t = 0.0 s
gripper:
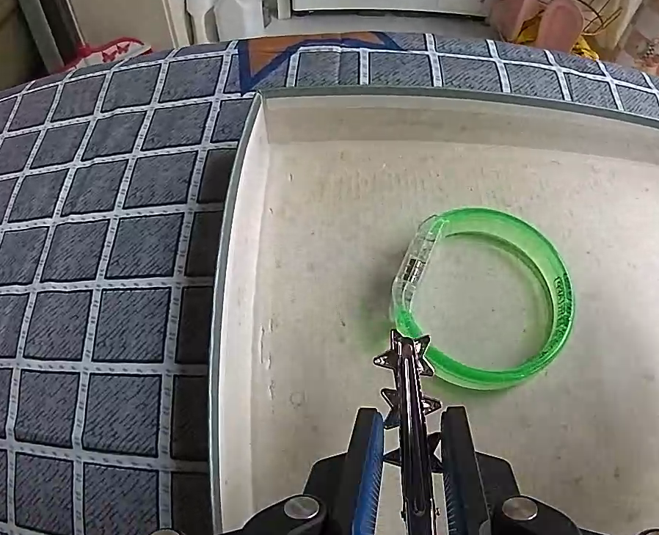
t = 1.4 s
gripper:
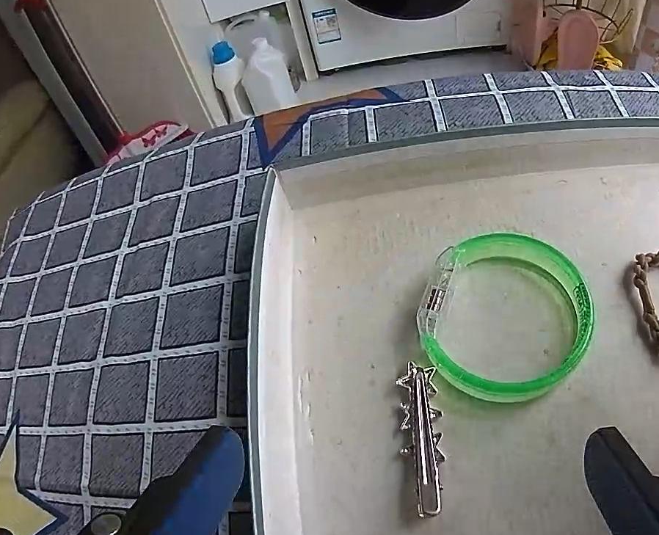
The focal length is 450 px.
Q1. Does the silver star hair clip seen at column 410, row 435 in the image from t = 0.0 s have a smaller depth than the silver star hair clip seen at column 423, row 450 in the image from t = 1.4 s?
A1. yep

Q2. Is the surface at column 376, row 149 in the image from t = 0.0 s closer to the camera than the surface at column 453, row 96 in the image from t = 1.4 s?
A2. yep

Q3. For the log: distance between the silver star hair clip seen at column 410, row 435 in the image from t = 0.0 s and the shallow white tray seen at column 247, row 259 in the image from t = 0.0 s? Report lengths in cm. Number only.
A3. 10.0

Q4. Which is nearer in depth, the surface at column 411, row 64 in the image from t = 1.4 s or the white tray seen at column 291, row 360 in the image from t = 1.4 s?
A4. white tray seen at column 291, row 360 in the image from t = 1.4 s

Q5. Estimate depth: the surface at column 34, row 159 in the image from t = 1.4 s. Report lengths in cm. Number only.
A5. 93.5

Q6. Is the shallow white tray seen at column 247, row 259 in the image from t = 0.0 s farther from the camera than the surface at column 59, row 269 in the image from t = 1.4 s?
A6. nope

